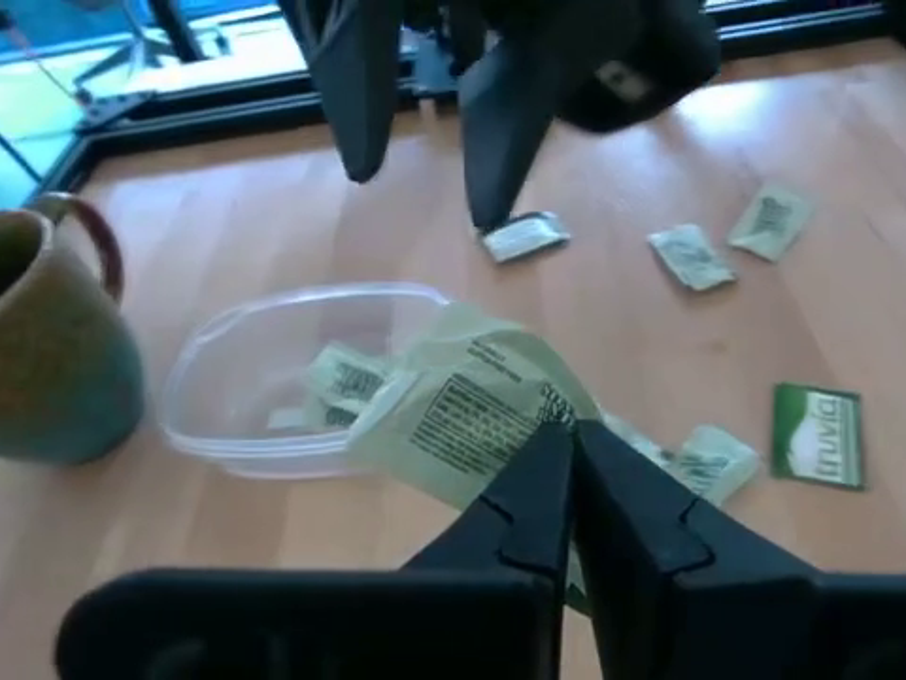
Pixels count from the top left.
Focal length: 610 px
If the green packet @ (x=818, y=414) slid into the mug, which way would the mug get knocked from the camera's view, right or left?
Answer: Left
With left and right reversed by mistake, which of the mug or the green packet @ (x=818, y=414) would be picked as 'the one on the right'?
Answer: The mug
